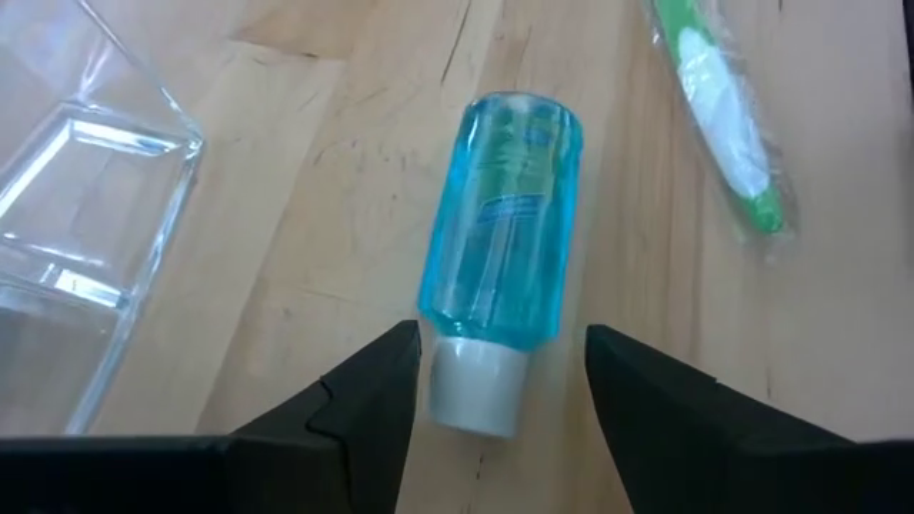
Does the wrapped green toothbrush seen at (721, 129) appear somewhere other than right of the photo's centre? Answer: no
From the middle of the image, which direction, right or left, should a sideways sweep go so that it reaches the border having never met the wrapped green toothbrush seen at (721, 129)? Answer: left
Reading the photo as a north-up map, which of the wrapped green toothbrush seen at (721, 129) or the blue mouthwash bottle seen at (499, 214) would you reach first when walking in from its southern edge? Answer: the blue mouthwash bottle
